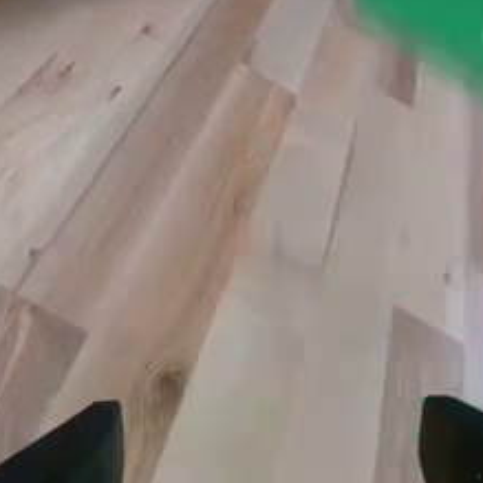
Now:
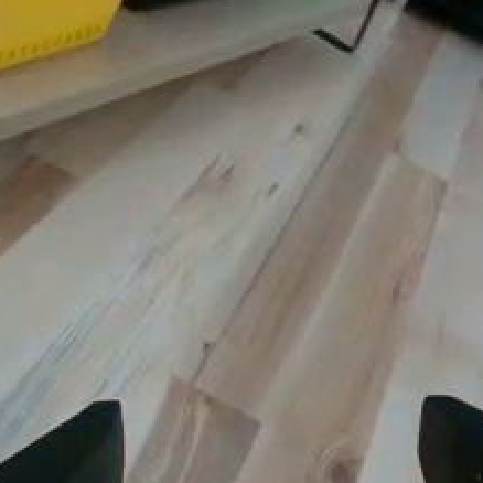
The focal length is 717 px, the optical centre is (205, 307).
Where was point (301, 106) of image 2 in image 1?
[151, 7]
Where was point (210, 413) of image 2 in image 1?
[34, 322]
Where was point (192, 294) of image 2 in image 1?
[21, 198]
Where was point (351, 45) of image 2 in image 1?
out of view
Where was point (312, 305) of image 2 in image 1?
[149, 214]
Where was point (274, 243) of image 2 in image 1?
[113, 149]
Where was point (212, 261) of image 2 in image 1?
[45, 164]
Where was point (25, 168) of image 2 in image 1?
out of view
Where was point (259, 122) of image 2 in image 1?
[104, 19]
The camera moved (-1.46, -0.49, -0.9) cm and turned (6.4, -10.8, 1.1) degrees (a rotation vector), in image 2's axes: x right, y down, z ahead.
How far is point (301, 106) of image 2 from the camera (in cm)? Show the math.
Match in image 1: (151, 7)
Lens distortion: small
With the camera's turn undone = (151, 7) rotated by (-6.4, 10.8, -1.1) degrees = (281, 96)
Disparity in x = 281 - 301 = -20 px
Pixels from centre = 281 - 205 = 76 px
Depth = (focal length * move right - pixels from centre * move ahead) / disparity = (717 * (-1.46) - 76 * (-0.9)) / (-20) = (-1046.82 - (-68.4)) / (-20) = -978.42 / (-20) = 48.9 cm
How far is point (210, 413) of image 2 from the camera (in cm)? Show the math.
Match in image 1: (34, 322)
Lens distortion: small
With the camera's turn undone = (34, 322) rotated by (-6.4, 10.8, -1.1) degrees = (173, 403)
Disparity in x = 173 - 210 = -37 px
Pixels from centre = 173 - 205 = -32 px
Depth = (focal length * move right - pixels from centre * move ahead) / disparity = (717 * (-1.46) - (-32) * (-0.9)) / (-37) = (-1046.82 - 28.8) / (-37) = -1075.62 / (-37) = 29.1 cm
